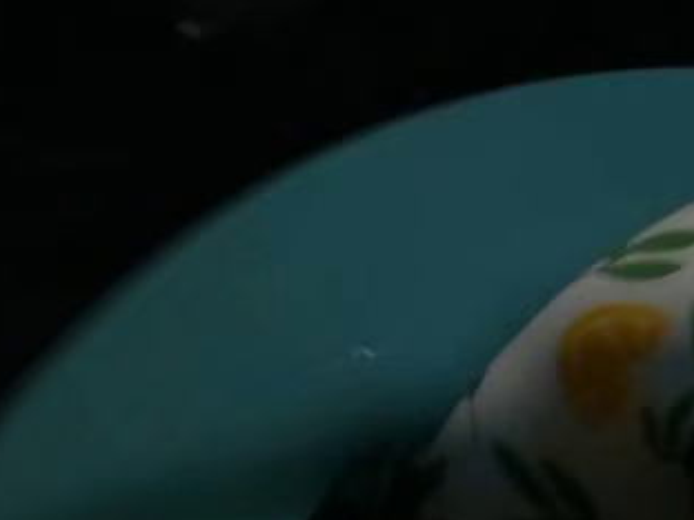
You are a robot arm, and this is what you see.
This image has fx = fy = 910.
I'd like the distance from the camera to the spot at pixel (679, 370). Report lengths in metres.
0.114
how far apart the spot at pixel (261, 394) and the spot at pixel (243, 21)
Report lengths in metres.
0.119
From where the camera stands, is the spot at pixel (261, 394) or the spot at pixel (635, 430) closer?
spot at pixel (635, 430)
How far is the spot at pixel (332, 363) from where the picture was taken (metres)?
0.136
